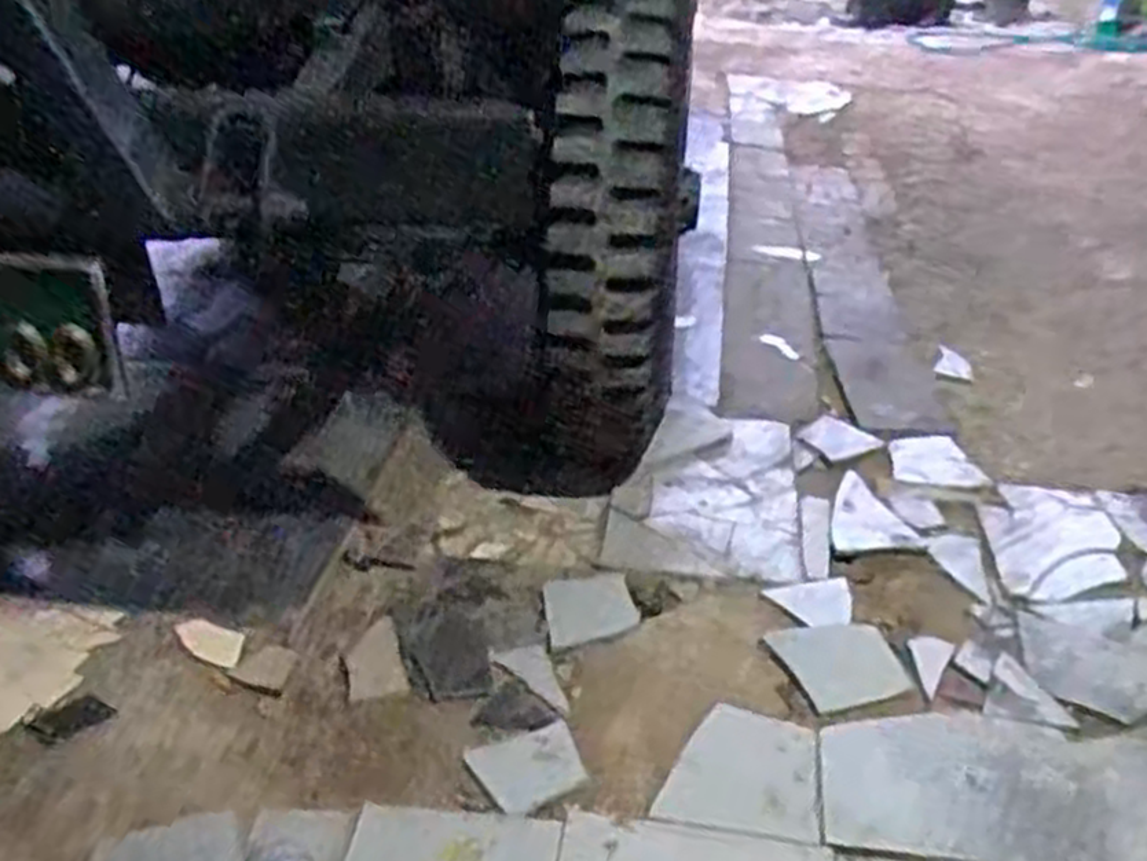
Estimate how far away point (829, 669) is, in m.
1.21
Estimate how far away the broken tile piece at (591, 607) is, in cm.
130.3
